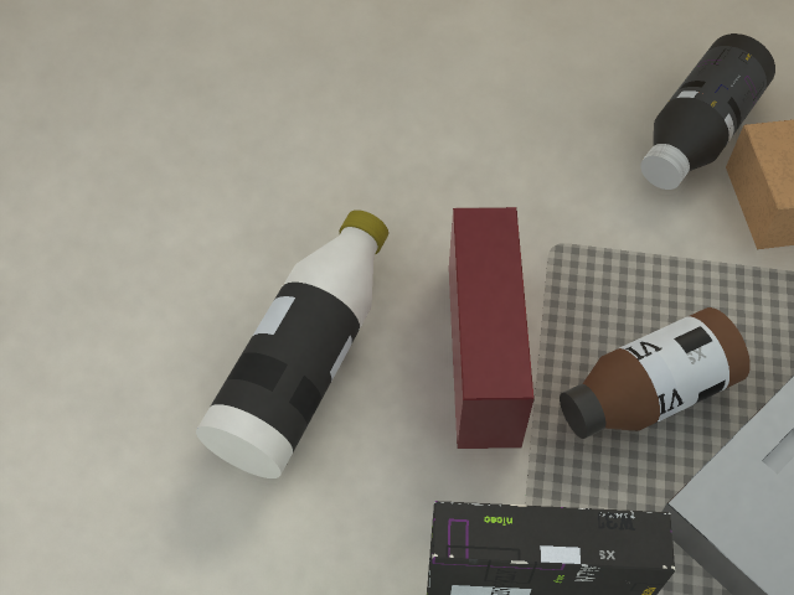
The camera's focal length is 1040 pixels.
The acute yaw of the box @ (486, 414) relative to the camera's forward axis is 1°.
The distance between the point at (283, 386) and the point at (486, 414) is 5 inches.
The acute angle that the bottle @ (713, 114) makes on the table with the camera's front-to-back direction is 36°.
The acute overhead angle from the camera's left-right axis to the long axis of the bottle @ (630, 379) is 26°.
